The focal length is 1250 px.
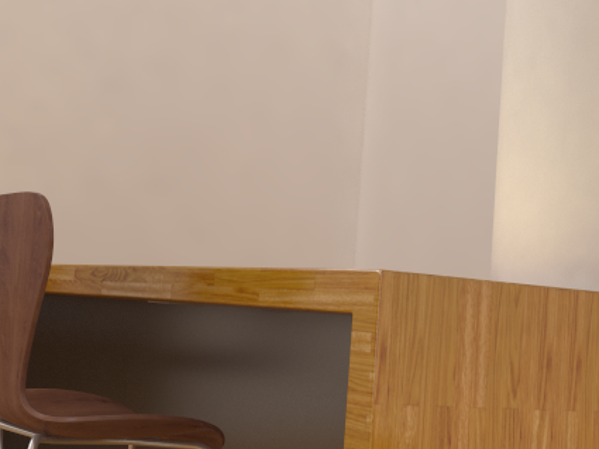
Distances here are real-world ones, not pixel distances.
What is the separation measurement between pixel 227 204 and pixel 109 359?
1862 mm

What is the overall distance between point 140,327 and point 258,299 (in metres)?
1.99

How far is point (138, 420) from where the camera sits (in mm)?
1697

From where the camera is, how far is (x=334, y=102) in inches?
227

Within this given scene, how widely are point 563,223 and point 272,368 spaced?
0.90 meters

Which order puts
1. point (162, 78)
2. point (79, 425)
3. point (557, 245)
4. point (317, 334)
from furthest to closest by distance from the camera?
point (162, 78) → point (317, 334) → point (557, 245) → point (79, 425)

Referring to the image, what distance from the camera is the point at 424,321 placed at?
1.39m

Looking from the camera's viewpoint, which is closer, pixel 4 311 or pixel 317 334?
pixel 4 311

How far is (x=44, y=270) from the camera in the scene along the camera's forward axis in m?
1.64

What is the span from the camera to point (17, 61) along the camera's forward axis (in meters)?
4.94

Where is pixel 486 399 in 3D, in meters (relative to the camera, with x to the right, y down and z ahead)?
(0.21, 0.20, 1.44)

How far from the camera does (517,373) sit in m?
1.46

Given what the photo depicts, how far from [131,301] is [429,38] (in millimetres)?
2422

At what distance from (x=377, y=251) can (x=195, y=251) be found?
86 centimetres

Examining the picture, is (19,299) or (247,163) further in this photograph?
(247,163)

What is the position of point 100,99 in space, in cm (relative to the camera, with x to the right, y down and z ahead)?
(-82, -52, 513)

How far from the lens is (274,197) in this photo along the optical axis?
558cm

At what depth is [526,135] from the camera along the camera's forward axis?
234 centimetres

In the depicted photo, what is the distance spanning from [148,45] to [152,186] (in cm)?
60

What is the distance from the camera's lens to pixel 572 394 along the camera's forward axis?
1510 mm

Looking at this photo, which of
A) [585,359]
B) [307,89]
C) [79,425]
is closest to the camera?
[585,359]

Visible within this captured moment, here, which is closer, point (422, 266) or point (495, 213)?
point (495, 213)

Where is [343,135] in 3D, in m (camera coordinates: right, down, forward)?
(0.20, -0.41, 5.79)
